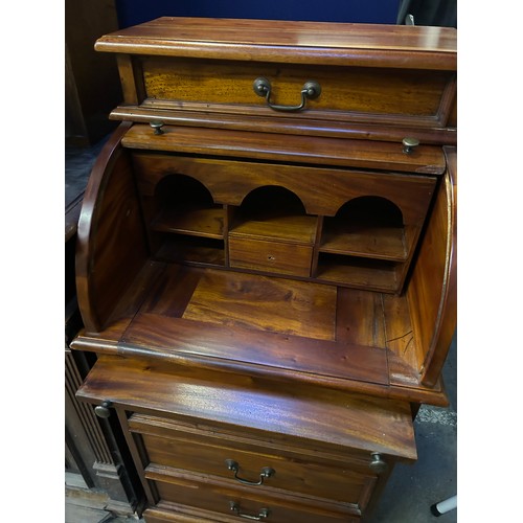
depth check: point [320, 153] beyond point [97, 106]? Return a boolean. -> false
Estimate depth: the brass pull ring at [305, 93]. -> 95 cm
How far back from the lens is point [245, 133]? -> 99 cm
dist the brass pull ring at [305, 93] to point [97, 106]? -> 47 cm
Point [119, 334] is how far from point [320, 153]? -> 47 cm
